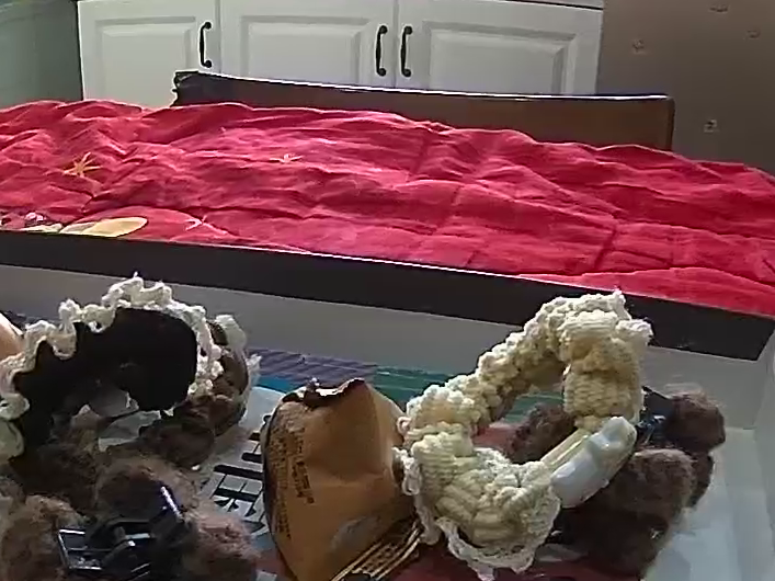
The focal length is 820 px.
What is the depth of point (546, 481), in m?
0.172
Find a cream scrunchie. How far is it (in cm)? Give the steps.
Pixel: (496, 510)
Edges: (423, 533), (628, 314)
Span in the image = √((628 - 423)² + (533 - 314)²) = 300 px
True span ≈ 6.8 cm
Distance from the camera = focal length · true span / span in the image = 820 · 6.8 / 300 = 18.6 cm
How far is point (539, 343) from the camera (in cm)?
20.2
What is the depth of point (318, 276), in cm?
26.1
